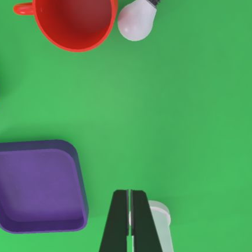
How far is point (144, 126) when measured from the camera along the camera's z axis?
1.484ft

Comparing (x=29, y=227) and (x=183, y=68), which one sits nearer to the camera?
(x=183, y=68)

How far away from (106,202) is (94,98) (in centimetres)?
24.5

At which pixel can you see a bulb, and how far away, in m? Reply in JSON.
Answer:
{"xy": [140, 14], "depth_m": 0.321}

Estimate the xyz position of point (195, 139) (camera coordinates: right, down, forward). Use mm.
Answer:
(129, 25, 466)

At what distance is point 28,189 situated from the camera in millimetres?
523

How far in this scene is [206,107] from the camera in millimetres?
434

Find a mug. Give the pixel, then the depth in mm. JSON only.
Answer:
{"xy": [72, 14], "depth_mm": 358}

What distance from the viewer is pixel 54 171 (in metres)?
0.501

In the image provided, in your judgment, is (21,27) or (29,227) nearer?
(21,27)

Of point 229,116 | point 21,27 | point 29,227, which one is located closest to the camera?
point 21,27

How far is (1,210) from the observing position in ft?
1.791

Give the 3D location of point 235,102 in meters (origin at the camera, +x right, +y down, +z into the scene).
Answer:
(0.185, -0.040, 0.429)

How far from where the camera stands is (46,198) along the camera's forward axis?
53.7cm

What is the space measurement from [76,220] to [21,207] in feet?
0.401

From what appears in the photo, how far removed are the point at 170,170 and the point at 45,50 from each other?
31.6 cm

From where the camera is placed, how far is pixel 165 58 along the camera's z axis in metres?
0.392

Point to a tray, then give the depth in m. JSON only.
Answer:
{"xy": [32, 185], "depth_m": 0.519}

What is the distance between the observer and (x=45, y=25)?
27.9 centimetres

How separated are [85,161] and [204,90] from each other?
0.840 feet
